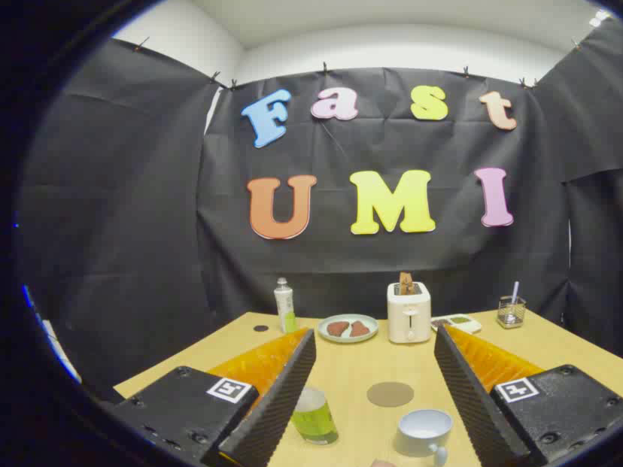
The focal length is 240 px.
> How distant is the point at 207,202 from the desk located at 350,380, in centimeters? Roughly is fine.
100
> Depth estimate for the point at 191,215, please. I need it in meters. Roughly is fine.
1.03
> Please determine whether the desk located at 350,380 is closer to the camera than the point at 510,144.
Yes.
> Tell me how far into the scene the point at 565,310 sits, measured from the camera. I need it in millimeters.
630
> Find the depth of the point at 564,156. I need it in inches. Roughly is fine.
25
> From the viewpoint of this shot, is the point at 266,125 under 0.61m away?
No.
